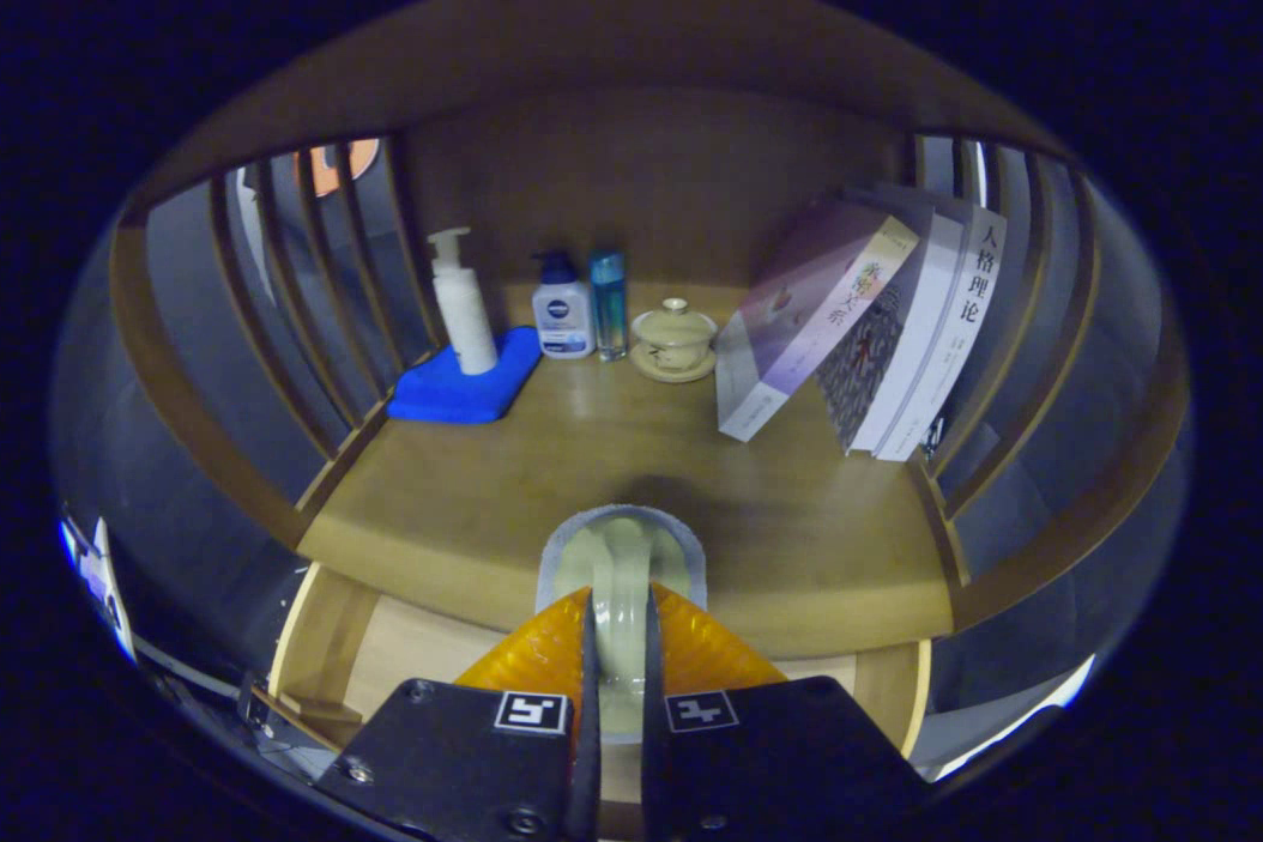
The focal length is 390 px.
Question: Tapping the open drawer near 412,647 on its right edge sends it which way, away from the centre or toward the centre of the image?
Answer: Away from the centre

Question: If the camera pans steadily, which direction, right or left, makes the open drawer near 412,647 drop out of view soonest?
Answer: Right

